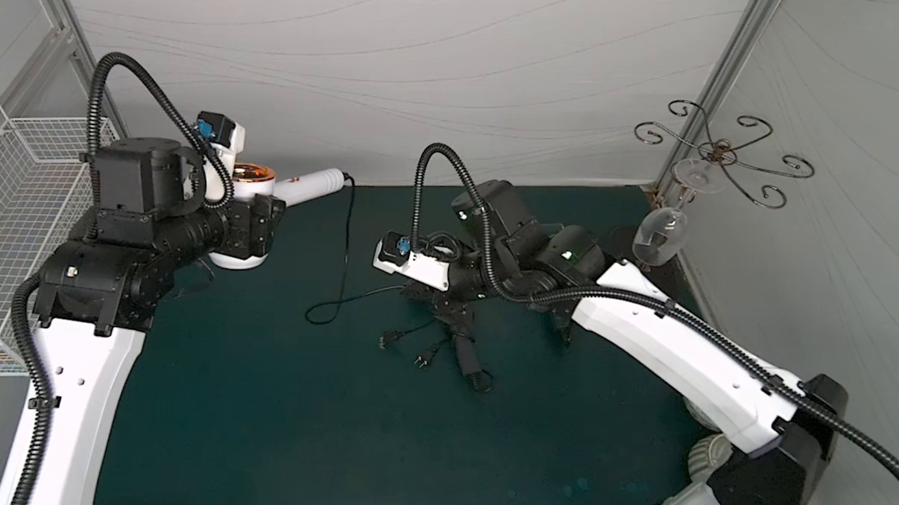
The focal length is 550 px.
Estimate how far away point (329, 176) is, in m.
0.78
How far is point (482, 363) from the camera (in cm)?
94.6
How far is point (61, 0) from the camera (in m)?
0.91
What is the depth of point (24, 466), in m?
0.38
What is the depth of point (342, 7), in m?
0.95
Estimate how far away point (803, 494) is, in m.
0.41
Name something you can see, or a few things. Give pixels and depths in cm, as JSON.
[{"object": "white dryer black cord", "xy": [306, 446], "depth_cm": 86.0}, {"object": "grey dryer black cord", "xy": [423, 362], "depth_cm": 95.5}, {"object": "black ornate jewelry stand", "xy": [713, 167], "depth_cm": 85.2}]
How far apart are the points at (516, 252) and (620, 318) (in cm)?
11.8
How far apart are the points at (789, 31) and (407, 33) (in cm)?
63.6
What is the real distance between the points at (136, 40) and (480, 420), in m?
0.91
